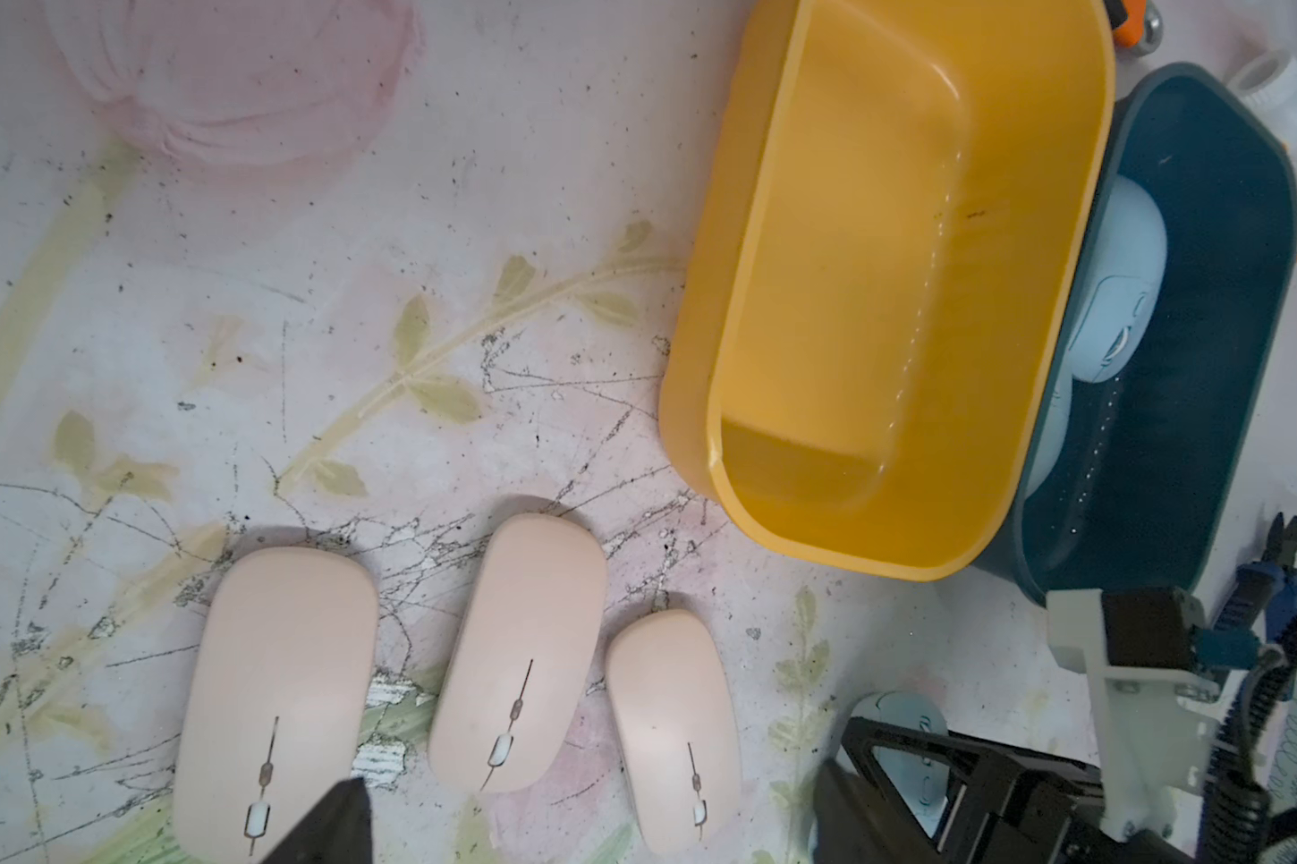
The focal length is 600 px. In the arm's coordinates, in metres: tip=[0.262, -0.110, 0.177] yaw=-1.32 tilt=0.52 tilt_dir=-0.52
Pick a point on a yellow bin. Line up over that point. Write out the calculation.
Yellow bin: at (916, 122)
Going straight down, the gripper lands at: (449, 566)
Offset right in the picture ≈ 0.230 m
Offset up in the picture ≈ 0.190 m
Picture right, in the arm's axes = (cos(yaw), sin(yaw)) = (cos(-1.32), sin(-1.32)) = (0.248, -0.969)
Picture up, in the arm's axes = (-sin(yaw), cos(yaw)) = (0.969, 0.248)
Move = offset right × picture right + offset up × picture up = 0.230 × (0.248, -0.969) + 0.190 × (0.969, 0.248) = (0.241, -0.176) m
New position = tip + move = (0.262, -0.110) + (0.241, -0.176) = (0.503, -0.286) m
Length of the move = √(0.241² + (-0.176)²) = 0.298 m
Already lined up (within 0.02 m)? 0.298 ≥ 0.02, so no
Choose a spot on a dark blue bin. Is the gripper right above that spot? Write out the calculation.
Dark blue bin: at (1119, 521)
Going straight down, the gripper lands at: (449, 566)
Offset right in the picture ≈ 0.389 m
Offset up in the picture ≈ -0.007 m (as if seen from straight overhead; perspective puts the point's pixel above the landing spot)
Picture right, in the arm's axes = (cos(yaw), sin(yaw)) = (cos(-1.32), sin(-1.32)) = (0.248, -0.969)
Picture up, in the arm's axes = (-sin(yaw), cos(yaw)) = (0.969, 0.248)
Move = offset right × picture right + offset up × picture up = 0.389 × (0.248, -0.969) + (-0.007) × (0.969, 0.248) = (0.090, -0.379) m
New position = tip + move = (0.262, -0.110) + (0.090, -0.379) = (0.352, -0.489) m
Length of the move = √(0.090² + (-0.379)²) = 0.390 m
Lined up (within 0.02 m)? 0.390 ≥ 0.02, so no
